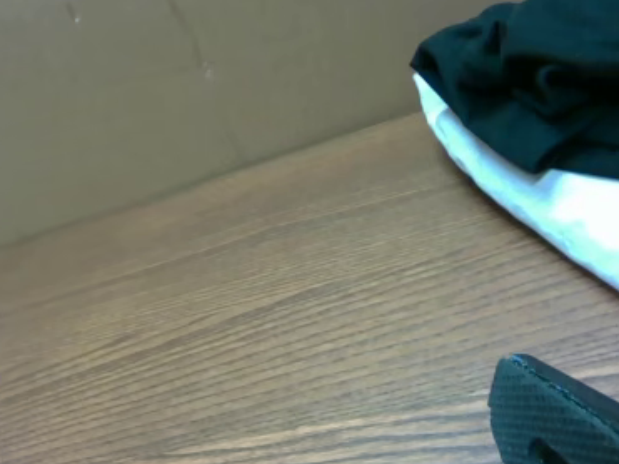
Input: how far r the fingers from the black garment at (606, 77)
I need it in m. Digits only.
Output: 0.286
